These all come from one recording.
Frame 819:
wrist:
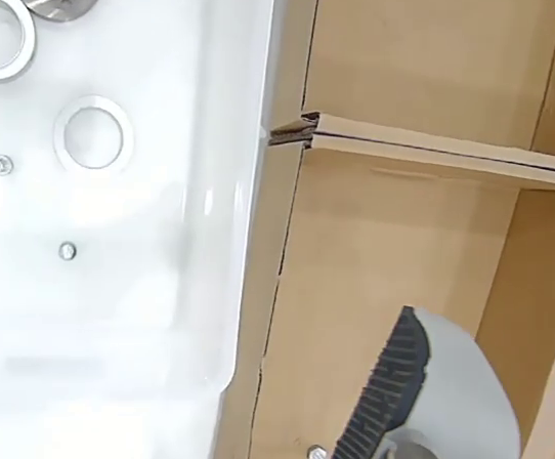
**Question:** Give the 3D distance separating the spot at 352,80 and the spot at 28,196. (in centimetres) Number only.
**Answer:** 22.5

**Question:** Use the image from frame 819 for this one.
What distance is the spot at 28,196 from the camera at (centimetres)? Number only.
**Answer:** 29.8

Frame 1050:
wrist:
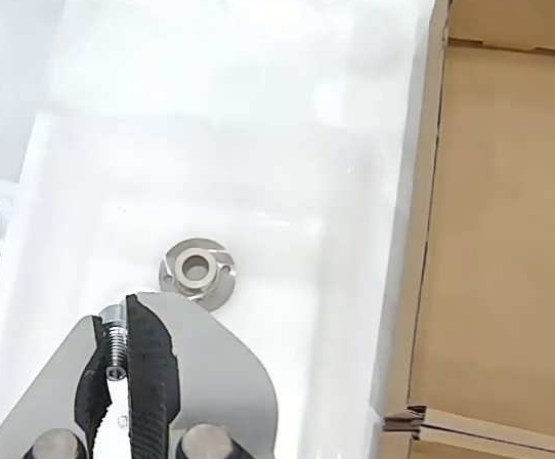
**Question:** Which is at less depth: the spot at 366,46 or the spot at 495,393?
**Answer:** spot at 495,393

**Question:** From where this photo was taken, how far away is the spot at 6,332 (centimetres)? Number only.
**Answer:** 33.2

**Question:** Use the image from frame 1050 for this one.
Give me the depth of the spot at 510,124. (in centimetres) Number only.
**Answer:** 41.9

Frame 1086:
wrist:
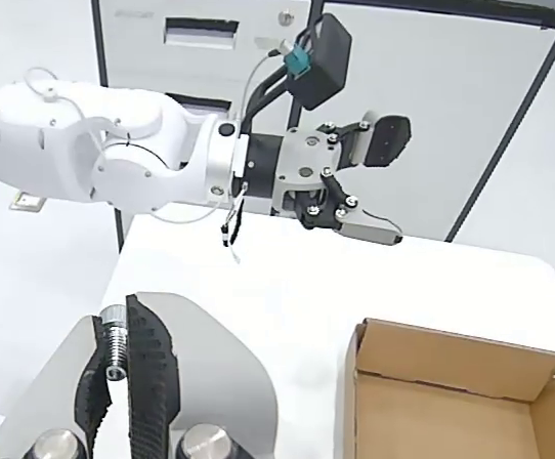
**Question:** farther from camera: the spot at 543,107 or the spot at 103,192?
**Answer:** spot at 543,107

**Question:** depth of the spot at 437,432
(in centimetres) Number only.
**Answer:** 53.9

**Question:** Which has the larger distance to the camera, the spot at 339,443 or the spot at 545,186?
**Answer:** spot at 545,186

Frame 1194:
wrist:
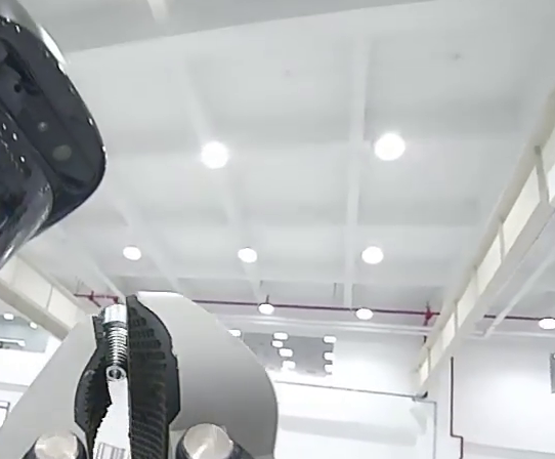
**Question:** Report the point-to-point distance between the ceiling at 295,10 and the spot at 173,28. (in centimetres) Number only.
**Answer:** 116.2

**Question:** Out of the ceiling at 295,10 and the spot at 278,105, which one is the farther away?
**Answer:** spot at 278,105

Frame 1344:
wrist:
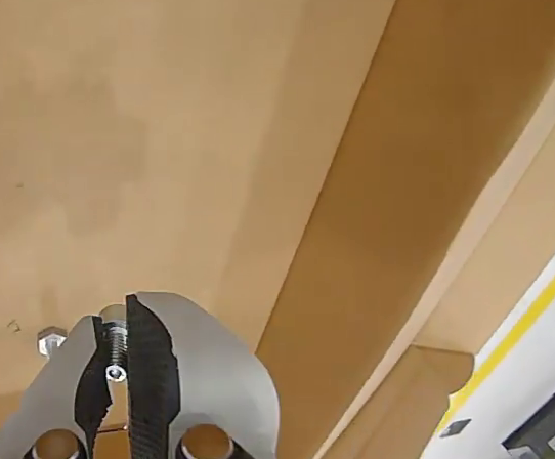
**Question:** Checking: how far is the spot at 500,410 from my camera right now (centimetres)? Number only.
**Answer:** 242.2

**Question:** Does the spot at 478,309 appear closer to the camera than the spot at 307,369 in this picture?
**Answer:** nope

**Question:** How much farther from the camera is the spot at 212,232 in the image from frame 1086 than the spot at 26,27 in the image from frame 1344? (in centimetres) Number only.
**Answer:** 57.6

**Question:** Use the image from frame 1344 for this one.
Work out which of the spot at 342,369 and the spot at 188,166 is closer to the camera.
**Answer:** spot at 188,166

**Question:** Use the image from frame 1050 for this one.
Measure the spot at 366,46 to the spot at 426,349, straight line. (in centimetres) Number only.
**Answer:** 24.3

